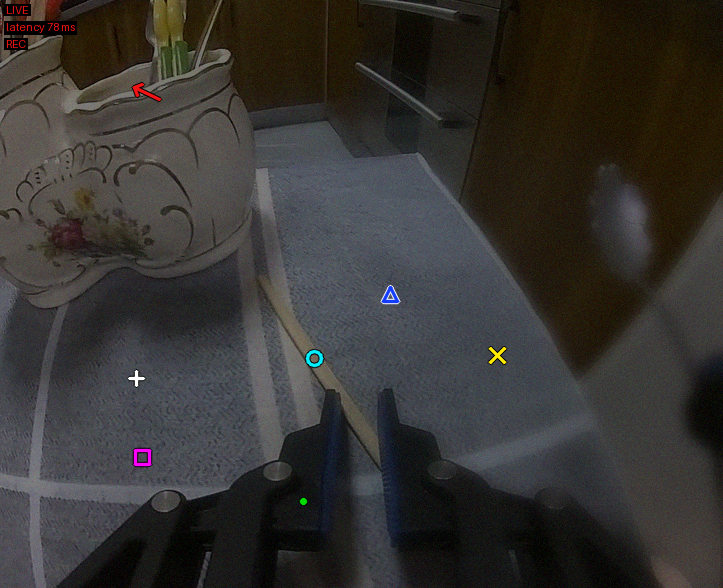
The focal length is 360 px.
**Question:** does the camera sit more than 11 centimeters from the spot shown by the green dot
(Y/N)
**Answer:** N

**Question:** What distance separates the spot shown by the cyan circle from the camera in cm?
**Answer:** 14.2 centimeters

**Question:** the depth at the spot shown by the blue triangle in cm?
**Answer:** 16.7 centimeters

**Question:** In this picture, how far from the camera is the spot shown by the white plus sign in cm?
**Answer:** 13.0 centimeters

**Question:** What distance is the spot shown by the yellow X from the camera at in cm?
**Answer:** 14.8 centimeters

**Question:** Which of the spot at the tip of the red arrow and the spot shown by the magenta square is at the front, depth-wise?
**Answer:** The spot shown by the magenta square

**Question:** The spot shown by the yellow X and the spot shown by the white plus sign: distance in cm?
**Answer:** 15.7 centimeters

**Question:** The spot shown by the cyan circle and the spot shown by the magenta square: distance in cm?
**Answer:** 8.1 centimeters

